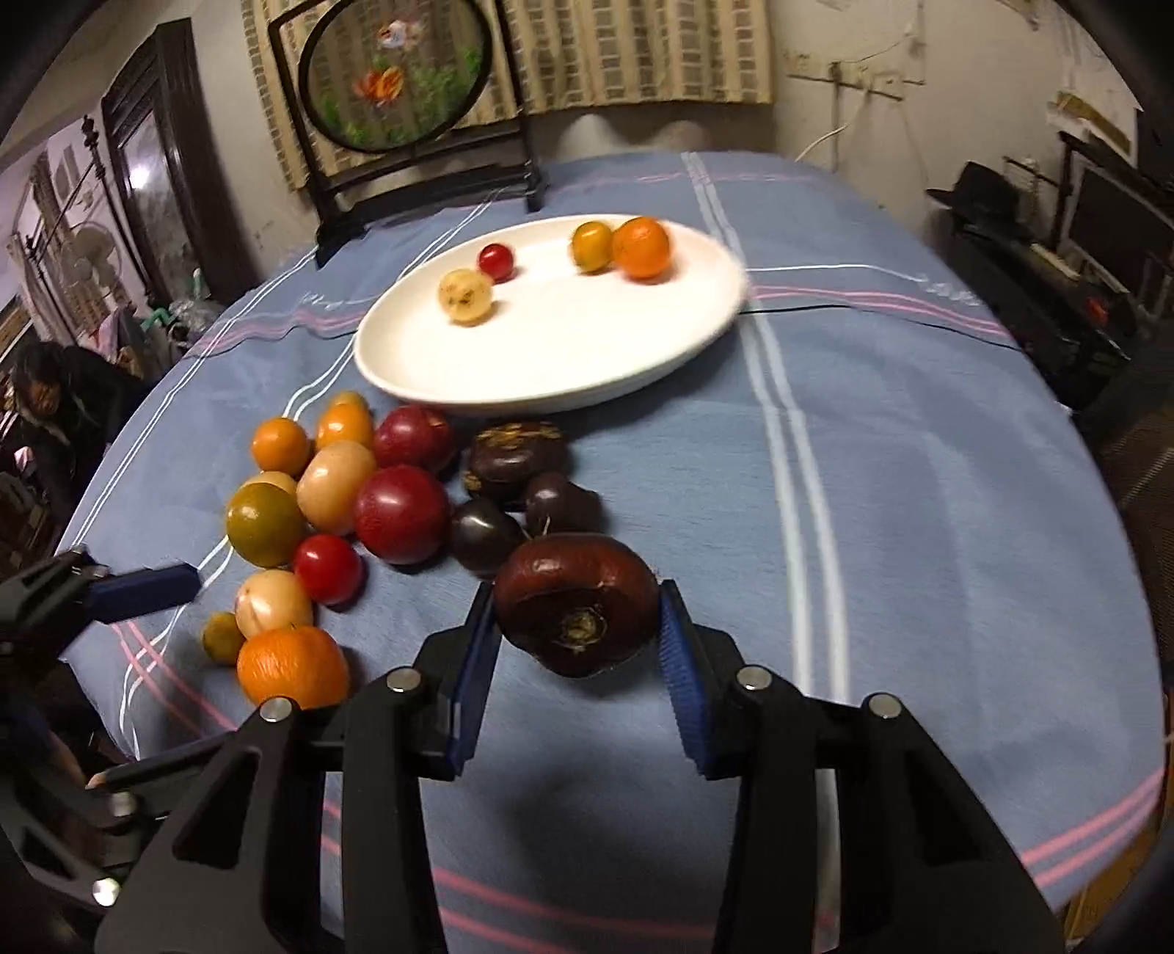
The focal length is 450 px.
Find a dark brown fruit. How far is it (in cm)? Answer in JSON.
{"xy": [576, 598], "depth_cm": 9.7}
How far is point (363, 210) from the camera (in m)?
0.55
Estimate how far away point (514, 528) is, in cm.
16.9
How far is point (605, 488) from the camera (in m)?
0.19
